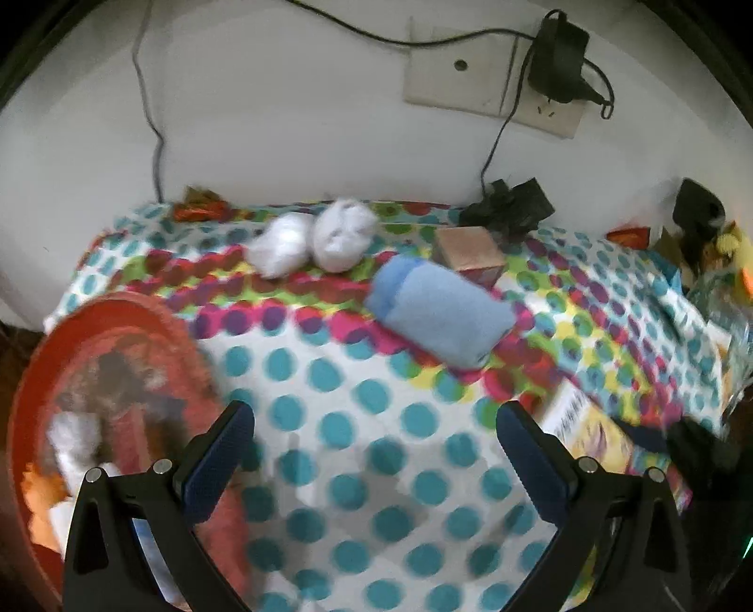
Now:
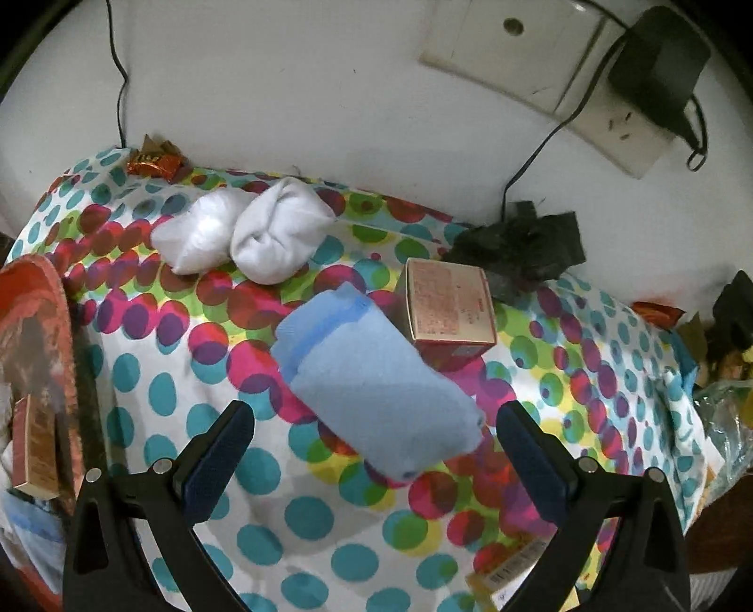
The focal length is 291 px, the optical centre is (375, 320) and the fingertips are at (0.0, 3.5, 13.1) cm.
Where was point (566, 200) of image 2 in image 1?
[526, 171]
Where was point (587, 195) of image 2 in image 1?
[539, 162]
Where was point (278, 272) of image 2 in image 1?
[352, 258]
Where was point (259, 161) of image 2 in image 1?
[295, 194]
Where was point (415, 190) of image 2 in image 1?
[420, 193]
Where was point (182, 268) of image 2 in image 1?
[274, 271]
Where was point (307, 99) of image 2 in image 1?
[330, 141]
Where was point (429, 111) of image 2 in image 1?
[419, 135]
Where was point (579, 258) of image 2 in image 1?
[549, 210]
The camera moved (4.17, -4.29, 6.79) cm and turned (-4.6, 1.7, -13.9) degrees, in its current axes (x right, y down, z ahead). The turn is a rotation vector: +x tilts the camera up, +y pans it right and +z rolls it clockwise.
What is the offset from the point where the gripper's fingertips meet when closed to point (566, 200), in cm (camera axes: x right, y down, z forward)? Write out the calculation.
Same point in image 1: (526, 171)
Lens distortion: too large to triangulate
Estimated depth ≈ 16.9 cm
Right of the camera ≈ 14.3 cm
Down from the camera ≈ -8.9 cm
Offset = (right, down, depth) - fingertips = (14.3, -8.9, 16.9) - (0.0, 3.5, 13.1) = (14.3, -12.4, 3.8) cm
Would closing now pinch that exact spot? no
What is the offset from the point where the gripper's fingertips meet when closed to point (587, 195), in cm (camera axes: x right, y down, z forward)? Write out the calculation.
Same point in image 1: (539, 162)
Lens distortion: too large to triangulate
Estimated depth ≈ 15.8 cm
Right of the camera ≈ 15.6 cm
Down from the camera ≈ -9.2 cm
Offset = (right, down, depth) - fingertips = (15.6, -9.2, 15.8) - (0.0, 3.5, 13.1) = (15.6, -12.7, 2.7) cm
Would closing now pinch that exact spot? no
